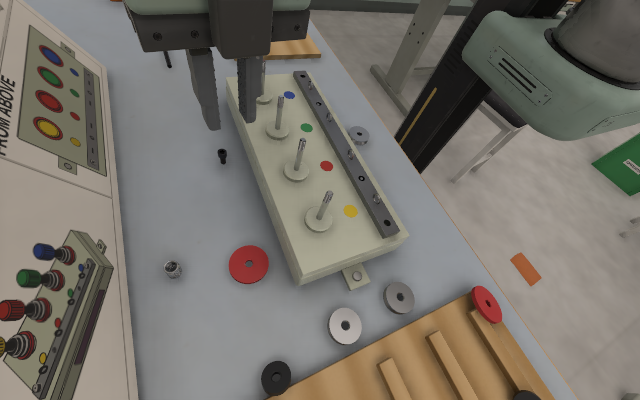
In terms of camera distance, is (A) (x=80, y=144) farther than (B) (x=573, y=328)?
No

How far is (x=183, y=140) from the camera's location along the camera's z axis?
1.060 feet

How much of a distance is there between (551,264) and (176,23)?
178.3 centimetres

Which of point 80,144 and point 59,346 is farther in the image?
point 80,144

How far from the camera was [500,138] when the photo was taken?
1.235 meters

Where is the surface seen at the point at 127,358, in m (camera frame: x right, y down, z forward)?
(-0.139, 0.114, 0.197)

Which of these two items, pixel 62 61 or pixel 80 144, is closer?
pixel 80 144

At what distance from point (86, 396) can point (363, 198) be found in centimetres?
25.0

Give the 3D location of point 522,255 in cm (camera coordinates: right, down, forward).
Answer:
(100.3, 27.5, 135.2)

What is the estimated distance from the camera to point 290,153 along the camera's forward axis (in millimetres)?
301

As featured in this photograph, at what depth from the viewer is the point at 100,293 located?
0.662ft

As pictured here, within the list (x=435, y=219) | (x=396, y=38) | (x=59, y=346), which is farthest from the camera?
(x=396, y=38)

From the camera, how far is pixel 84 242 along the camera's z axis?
0.687 feet

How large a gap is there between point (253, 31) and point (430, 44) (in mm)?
2785

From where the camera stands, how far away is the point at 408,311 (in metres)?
0.263

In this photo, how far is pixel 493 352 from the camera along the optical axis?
25.3 centimetres

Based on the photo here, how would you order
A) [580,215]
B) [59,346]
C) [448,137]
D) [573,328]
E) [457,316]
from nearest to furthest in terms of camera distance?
[59,346]
[457,316]
[448,137]
[573,328]
[580,215]

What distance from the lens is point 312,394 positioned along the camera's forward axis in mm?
210

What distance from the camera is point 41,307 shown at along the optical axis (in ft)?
0.540

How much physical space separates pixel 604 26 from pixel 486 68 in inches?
5.69

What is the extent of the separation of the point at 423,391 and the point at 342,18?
2.695m

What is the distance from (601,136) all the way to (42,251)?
10.537 ft

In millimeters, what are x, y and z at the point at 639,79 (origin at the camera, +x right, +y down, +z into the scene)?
(463, -175, 396)
